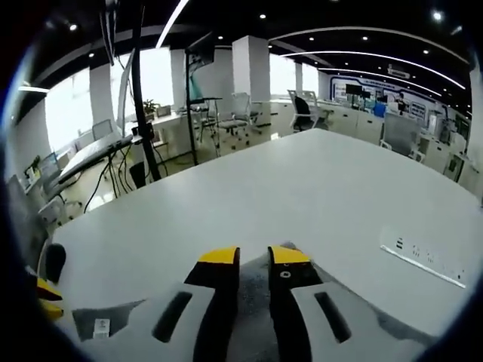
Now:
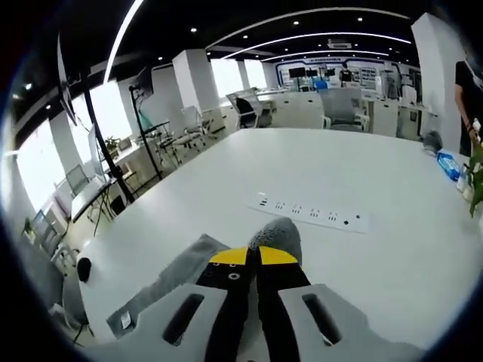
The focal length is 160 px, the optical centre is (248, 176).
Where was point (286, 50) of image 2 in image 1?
[346, 64]
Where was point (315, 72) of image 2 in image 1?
[369, 94]
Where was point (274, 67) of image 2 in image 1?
[329, 79]
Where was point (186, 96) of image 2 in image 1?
[239, 81]
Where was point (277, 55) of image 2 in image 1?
[335, 67]
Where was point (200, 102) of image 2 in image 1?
[251, 92]
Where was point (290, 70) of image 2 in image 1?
[347, 85]
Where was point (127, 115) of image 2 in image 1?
[174, 85]
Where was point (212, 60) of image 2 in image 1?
[271, 55]
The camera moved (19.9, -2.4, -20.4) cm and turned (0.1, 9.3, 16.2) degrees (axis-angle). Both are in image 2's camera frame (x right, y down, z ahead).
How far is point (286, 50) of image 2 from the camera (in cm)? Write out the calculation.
Same point in image 1: (346, 64)
Lens distortion: too large to triangulate
Depth by eye ≈ 515.8 cm
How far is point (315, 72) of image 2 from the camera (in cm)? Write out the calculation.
Same point in image 1: (369, 94)
Lens distortion: too large to triangulate
Depth by eye ≈ 437.1 cm
